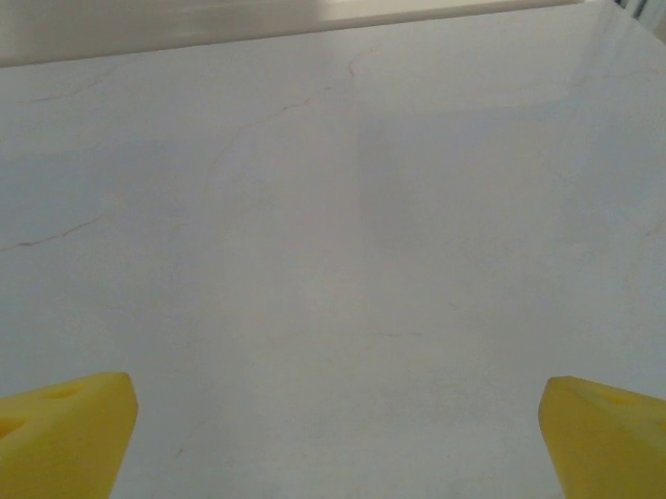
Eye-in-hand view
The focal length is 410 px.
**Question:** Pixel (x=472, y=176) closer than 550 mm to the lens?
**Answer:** Yes

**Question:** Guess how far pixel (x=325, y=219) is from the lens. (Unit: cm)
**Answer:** 23.0 cm

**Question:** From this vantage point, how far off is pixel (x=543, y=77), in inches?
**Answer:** 12.1 in

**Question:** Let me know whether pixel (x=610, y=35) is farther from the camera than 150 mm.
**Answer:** Yes

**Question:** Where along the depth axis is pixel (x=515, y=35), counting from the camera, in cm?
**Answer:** 35.2 cm

